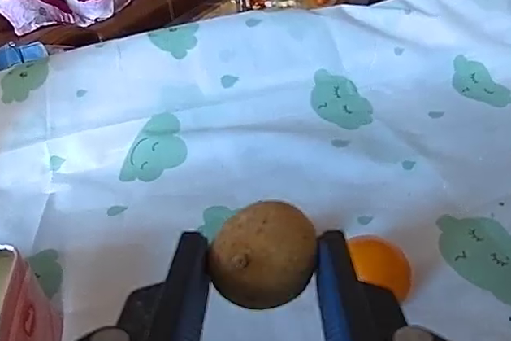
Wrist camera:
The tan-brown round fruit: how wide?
About 0.024m

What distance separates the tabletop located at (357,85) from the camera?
About 0.391m

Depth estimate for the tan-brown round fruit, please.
About 0.106m

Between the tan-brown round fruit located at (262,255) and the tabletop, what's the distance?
About 0.300m

